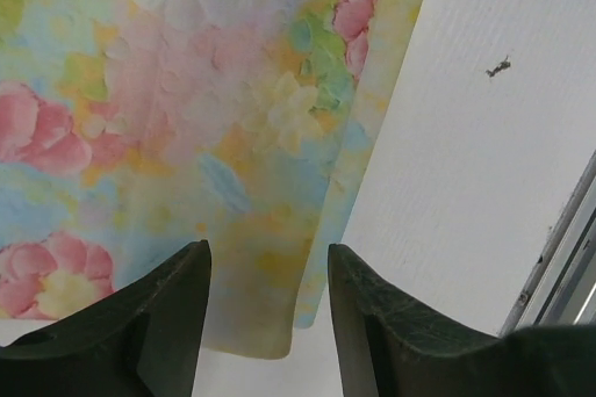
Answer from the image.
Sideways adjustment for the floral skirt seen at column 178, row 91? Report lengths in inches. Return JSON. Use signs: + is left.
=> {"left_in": 1.3}
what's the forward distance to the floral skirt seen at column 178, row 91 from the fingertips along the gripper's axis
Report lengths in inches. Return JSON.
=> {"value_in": 2.0}
